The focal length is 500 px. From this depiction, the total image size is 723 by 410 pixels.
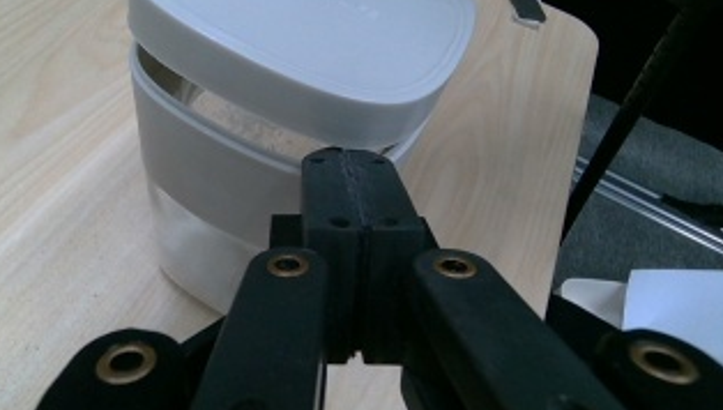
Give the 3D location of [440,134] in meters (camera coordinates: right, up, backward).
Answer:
(0.042, 0.038, -0.277)

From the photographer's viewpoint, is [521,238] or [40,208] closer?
[40,208]

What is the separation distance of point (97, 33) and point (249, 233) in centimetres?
20.2

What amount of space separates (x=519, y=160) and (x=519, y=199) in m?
0.028

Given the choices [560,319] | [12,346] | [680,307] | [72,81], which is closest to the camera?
[12,346]

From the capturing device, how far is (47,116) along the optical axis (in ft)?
0.714

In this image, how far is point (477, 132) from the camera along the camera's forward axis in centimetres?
28.5

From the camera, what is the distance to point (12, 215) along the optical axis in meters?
0.188

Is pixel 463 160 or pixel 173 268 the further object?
pixel 463 160

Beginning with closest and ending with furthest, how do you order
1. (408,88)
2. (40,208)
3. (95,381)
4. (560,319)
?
(95,381)
(408,88)
(40,208)
(560,319)

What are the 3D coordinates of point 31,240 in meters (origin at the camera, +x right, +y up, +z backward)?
(-0.130, -0.014, -0.185)

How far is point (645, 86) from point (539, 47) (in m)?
0.123

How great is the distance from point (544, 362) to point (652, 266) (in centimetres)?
122.6

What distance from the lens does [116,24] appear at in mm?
262

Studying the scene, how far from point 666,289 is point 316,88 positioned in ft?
3.292

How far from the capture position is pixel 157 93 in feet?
0.319

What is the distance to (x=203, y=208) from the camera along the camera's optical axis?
12.0 cm

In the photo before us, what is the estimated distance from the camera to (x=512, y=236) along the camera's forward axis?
250 millimetres

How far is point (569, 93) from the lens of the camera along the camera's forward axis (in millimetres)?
329

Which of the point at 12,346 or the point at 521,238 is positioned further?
the point at 521,238

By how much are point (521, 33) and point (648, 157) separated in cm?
116.2

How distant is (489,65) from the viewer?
32.5 cm

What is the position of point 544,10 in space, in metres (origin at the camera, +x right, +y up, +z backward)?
(0.135, 0.145, -0.383)
